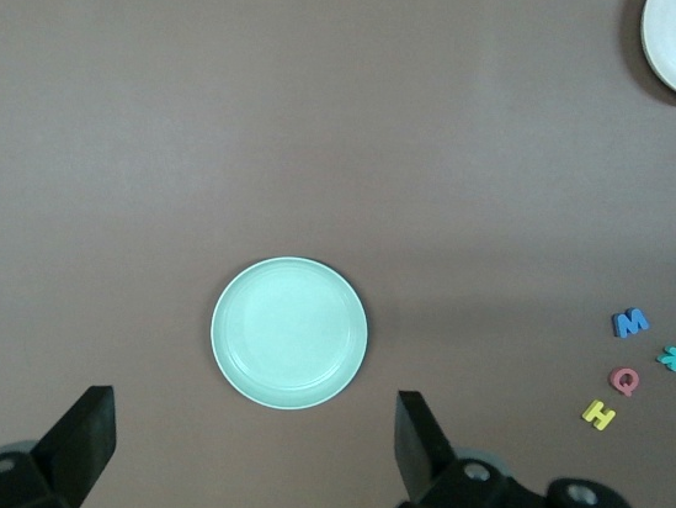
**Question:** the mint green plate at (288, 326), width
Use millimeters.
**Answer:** 199 millimeters.

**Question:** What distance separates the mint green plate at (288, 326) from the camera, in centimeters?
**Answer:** 63 centimeters.

